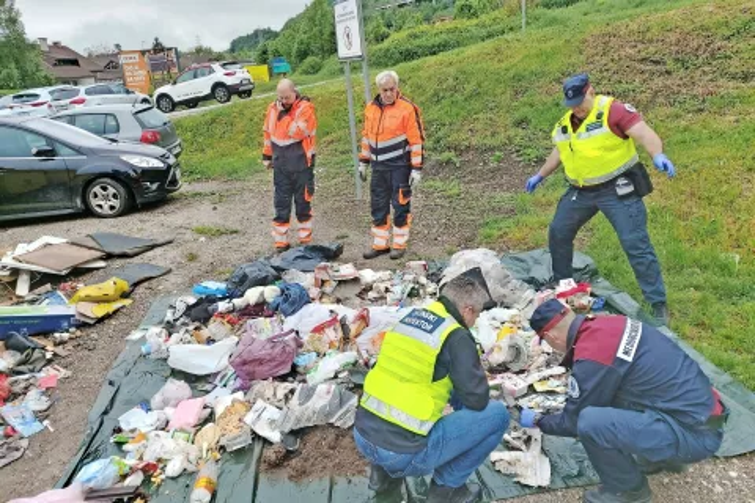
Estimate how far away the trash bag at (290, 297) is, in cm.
484.8
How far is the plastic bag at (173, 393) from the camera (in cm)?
385.2
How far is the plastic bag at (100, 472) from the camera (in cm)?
315.8
